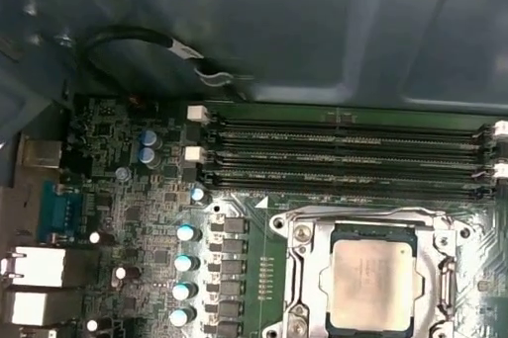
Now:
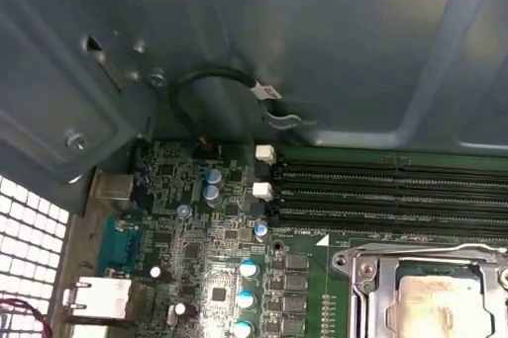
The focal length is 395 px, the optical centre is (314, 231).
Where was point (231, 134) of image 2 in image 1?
[167, 90]
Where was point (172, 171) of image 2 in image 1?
[109, 131]
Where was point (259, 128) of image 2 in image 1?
[195, 84]
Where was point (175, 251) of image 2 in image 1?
[117, 214]
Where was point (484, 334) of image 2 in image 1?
[414, 296]
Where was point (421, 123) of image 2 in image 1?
[360, 79]
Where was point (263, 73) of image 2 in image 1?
[182, 29]
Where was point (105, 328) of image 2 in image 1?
[44, 296]
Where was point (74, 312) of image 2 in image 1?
[14, 281]
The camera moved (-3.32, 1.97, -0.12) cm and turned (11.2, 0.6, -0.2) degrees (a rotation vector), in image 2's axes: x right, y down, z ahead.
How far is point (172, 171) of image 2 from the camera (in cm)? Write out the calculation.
In image 1: (109, 131)
Lens distortion: small
With the camera's turn undone = (109, 131) rotated by (-11.2, -0.6, 0.2) degrees = (110, 209)
Shift in x = 110 - 172 = -62 px
Pixels from centre = 110 - 314 = -204 px
Depth = (focal length * move right - pixels from centre * move ahead) / shift = (395 * (-3.32) - (-204) * (-0.12)) / (-62) = (-1311.4 - 24.48) / (-62) = -1335.88 / (-62) = 21.5 cm
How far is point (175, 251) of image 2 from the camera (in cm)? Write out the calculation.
In image 1: (117, 214)
Lens distortion: small
With the camera's turn undone = (117, 214) rotated by (-11.2, -0.6, 0.2) degrees = (110, 291)
Shift in x = 110 - 175 = -65 px
Pixels from centre = 110 - 314 = -204 px
Depth = (focal length * move right - pixels from centre * move ahead) / shift = (395 * (-3.32) - (-204) * (-0.12)) / (-65) = (-1311.4 - 24.48) / (-65) = -1335.88 / (-65) = 20.6 cm
